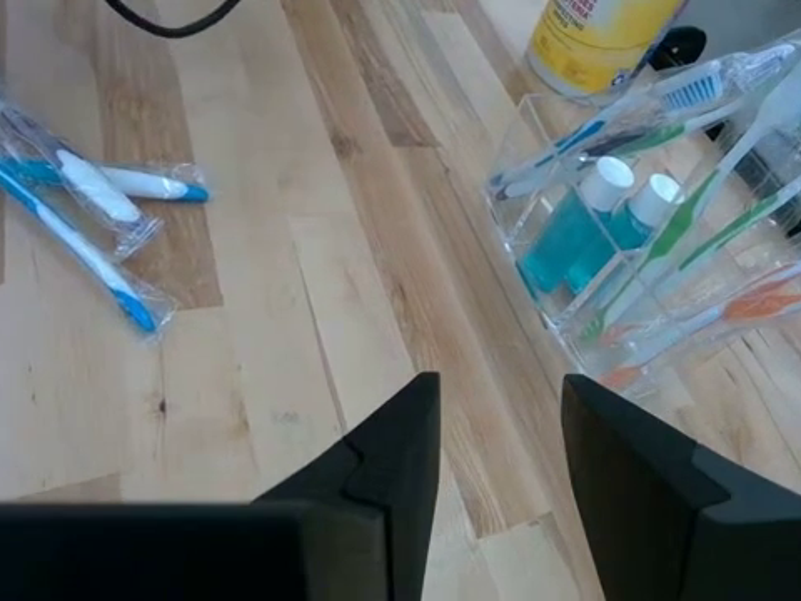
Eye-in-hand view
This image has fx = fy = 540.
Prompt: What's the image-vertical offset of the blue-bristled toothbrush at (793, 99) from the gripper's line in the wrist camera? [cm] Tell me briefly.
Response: I'd say 5.6 cm up.

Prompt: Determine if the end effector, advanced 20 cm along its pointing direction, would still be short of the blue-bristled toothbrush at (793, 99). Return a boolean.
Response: False

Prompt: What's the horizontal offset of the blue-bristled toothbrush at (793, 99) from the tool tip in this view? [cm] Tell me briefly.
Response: Roughly 13.1 cm to the right.

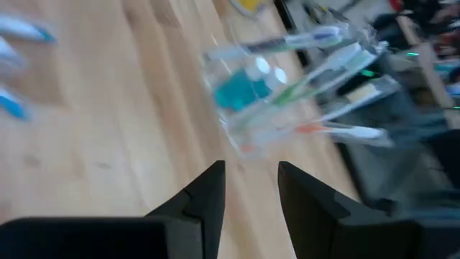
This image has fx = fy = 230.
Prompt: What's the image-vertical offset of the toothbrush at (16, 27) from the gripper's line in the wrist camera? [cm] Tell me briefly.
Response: I'd say 6.9 cm up.

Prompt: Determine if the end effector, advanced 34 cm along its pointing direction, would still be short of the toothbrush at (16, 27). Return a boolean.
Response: False

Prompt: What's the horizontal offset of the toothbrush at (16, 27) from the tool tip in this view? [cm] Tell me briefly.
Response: Roughly 20.9 cm to the left.

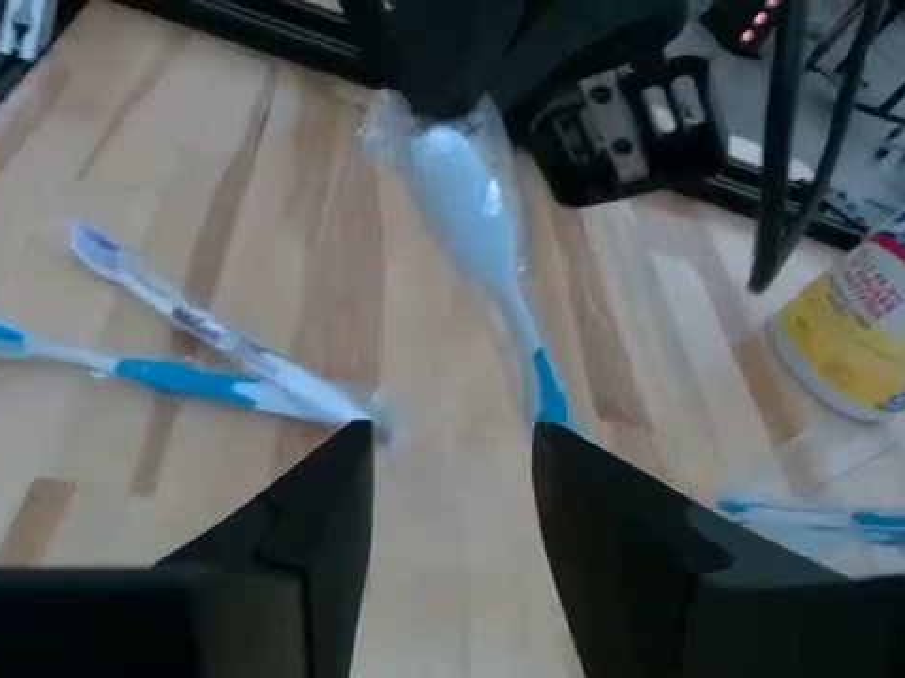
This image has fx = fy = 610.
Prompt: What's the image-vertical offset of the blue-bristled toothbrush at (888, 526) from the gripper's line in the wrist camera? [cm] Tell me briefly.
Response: I'd say 10.3 cm down.

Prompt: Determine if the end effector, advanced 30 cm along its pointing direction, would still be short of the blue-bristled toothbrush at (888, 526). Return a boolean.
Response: False

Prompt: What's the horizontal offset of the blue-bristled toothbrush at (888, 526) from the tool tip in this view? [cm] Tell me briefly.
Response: Roughly 19.1 cm to the right.

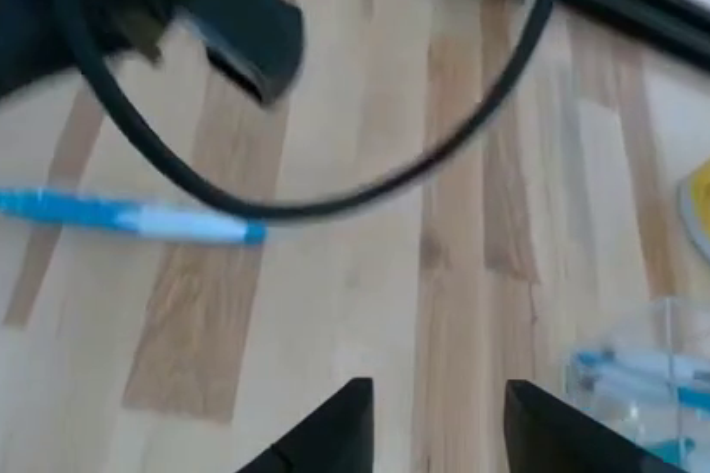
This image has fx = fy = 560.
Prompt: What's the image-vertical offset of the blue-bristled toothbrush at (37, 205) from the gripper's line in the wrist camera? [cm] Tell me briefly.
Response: I'd say 1.0 cm up.

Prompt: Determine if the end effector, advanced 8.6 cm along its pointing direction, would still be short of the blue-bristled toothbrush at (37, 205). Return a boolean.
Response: True

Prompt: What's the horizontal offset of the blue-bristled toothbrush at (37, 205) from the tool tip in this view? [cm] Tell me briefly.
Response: Roughly 16.5 cm to the left.

